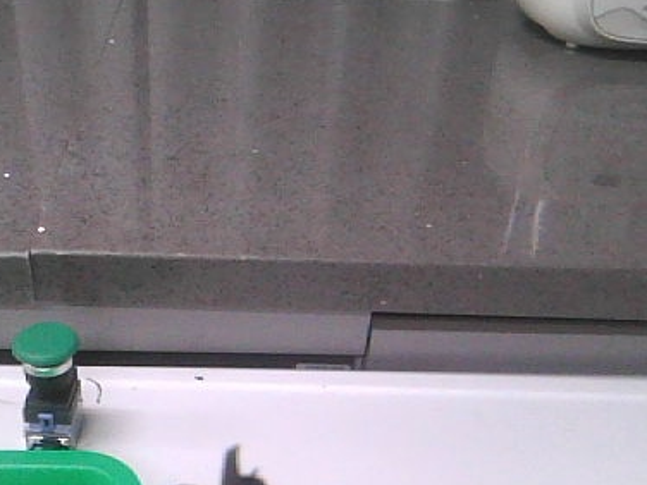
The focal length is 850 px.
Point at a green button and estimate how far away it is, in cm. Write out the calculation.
Position in the image: (45, 344)
Edges: (12, 344), (78, 344)
Size in pixels = 78 - 12 = 66 px
Real size: about 3.7 cm
Distance from the camera = focal length * real size / size in pixels = 850 * 3.7 / 66 = 47.7 cm
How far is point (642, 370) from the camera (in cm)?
59.7
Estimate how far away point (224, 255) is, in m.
0.538
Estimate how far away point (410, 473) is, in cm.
51.2
